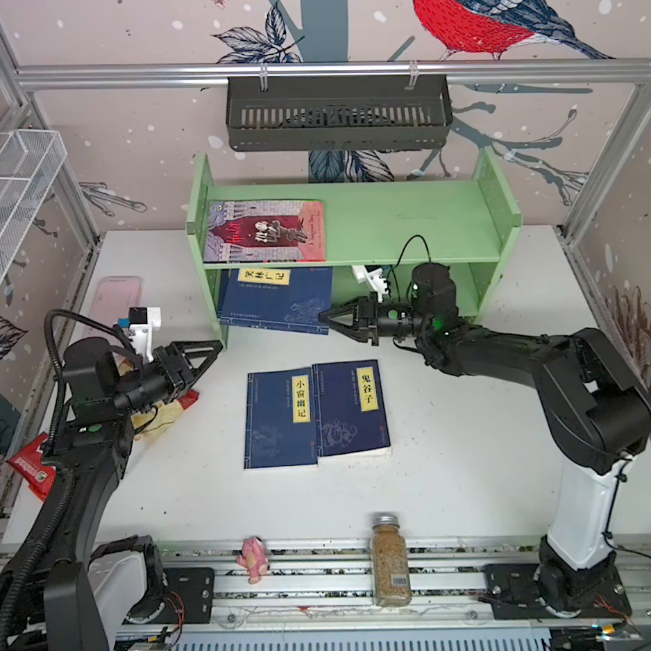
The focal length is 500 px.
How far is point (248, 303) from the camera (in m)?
0.881
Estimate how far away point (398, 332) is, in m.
0.815
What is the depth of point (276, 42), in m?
0.931
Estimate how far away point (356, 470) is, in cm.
86.7
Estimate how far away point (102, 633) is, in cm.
44.5
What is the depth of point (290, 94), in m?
0.942
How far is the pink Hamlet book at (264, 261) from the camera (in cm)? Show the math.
Opposite edges: (204, 261), (325, 261)
Actual size ≈ 19.4 cm
Size in pixels = 325 - 204 = 121 px
Depth = focal length * actual size / size in pixels = 500 * 19.4 / 121 = 80.2 cm
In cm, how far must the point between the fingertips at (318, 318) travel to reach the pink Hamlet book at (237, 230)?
20.3
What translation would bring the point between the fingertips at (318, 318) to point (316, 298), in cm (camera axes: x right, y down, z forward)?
-0.3, -3.5, 1.6
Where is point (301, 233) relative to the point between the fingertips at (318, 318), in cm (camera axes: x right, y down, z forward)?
-2.9, -14.4, -2.3
